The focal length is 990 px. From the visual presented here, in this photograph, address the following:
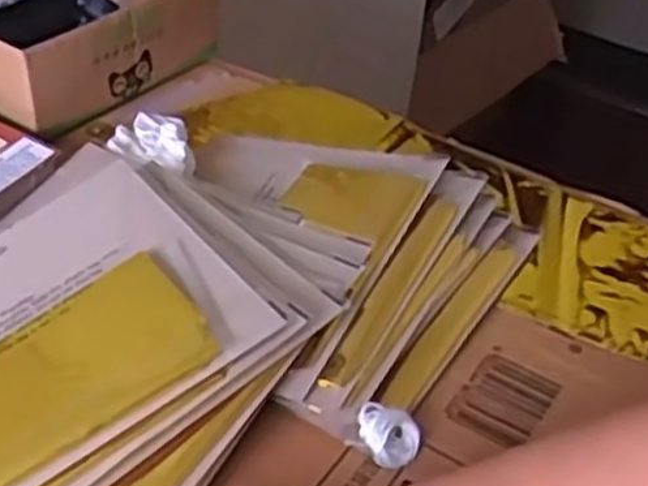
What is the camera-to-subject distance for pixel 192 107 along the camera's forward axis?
0.722 meters

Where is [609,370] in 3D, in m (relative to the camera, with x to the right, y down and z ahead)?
(0.149, 0.067, 0.545)

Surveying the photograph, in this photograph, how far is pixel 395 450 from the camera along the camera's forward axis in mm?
475

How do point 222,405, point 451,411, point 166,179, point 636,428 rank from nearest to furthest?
point 636,428 → point 222,405 → point 451,411 → point 166,179

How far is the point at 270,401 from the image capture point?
0.475 metres

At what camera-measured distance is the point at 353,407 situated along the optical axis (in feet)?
1.564

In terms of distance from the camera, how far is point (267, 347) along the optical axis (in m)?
0.460

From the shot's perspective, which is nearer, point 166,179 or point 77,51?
point 166,179

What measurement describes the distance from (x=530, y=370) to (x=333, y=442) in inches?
4.89

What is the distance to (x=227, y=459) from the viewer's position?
0.452m

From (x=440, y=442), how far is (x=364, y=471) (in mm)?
44

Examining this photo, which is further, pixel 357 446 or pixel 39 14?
pixel 39 14

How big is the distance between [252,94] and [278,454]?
0.337 metres

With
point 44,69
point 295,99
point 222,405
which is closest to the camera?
point 222,405

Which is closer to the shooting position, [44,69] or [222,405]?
[222,405]

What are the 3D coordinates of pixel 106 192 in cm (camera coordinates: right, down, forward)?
(-12.3, -2.9, 54.5)

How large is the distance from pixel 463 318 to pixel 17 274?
24.3 centimetres

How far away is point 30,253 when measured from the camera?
0.522m

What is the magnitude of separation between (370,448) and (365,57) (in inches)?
59.03

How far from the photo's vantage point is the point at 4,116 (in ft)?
2.144

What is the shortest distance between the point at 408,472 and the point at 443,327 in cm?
9.7

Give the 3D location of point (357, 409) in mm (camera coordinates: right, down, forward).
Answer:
(15, 79, 476)

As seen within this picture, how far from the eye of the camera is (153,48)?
0.730m
